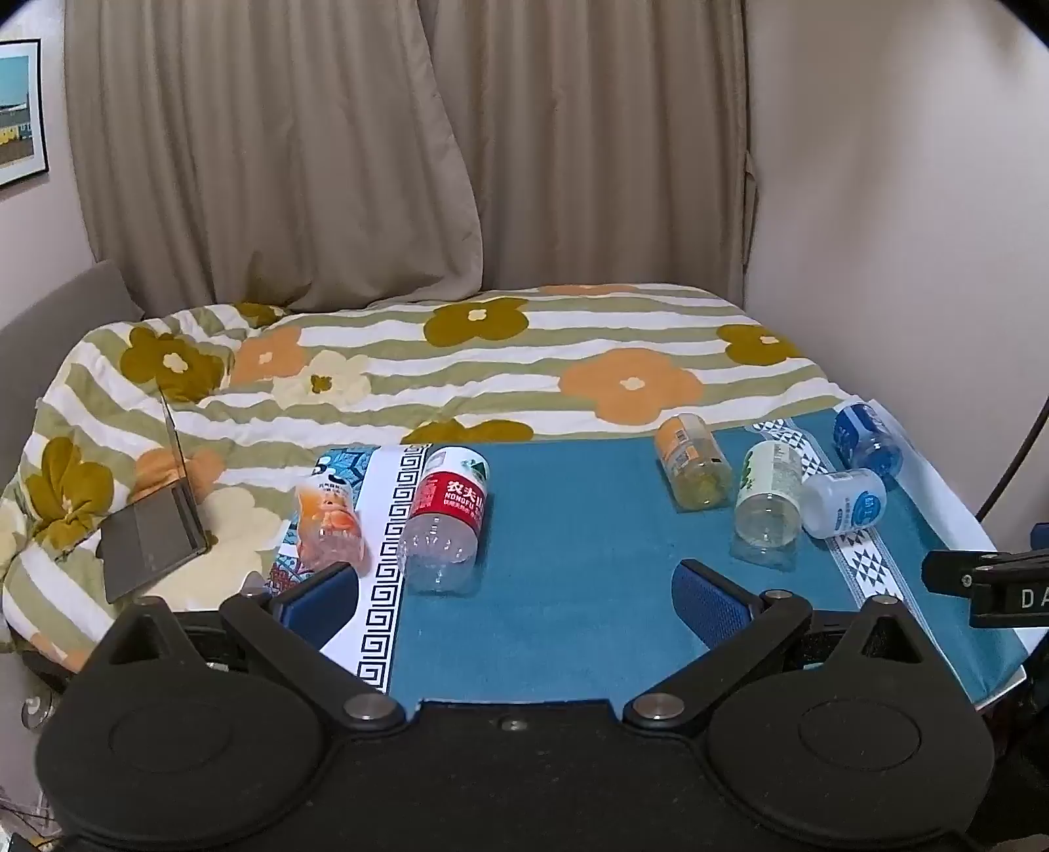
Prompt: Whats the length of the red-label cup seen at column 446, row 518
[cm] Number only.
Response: 13.0

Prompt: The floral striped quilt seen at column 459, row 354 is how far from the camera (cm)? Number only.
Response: 108.8

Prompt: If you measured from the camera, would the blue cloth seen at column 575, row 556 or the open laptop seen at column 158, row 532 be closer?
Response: blue cloth

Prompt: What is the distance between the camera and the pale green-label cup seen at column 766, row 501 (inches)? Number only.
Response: 14.4

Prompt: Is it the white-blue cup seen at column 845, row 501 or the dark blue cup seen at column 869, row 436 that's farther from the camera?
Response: dark blue cup

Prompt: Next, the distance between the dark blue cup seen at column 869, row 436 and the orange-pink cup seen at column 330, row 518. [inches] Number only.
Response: 21.0

